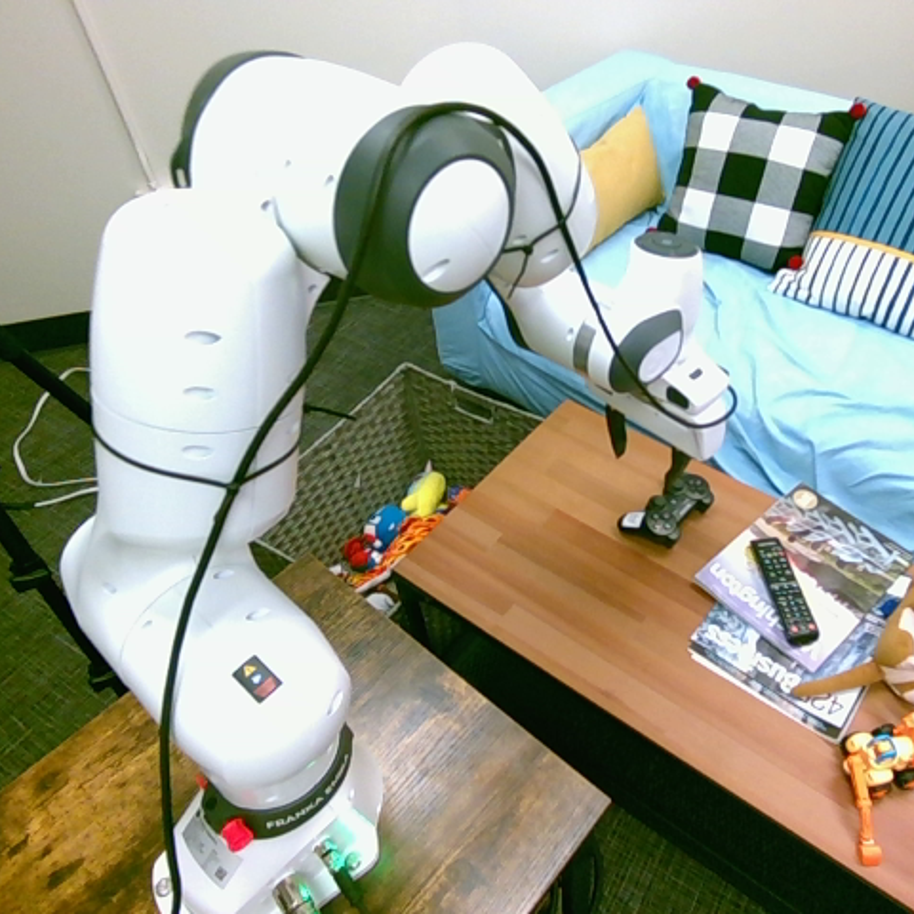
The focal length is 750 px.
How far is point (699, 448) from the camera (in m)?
0.882
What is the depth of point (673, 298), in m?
0.761
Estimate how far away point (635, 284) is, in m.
0.747
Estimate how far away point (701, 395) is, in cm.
83.3
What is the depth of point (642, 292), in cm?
74.3
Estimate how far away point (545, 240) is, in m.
0.532
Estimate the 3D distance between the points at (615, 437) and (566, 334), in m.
0.281
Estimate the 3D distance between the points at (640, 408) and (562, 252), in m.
0.399
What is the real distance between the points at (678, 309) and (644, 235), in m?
0.087
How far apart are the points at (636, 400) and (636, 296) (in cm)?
20.4
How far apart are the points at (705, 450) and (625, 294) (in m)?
0.228
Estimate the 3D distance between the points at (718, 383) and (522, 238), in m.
0.382
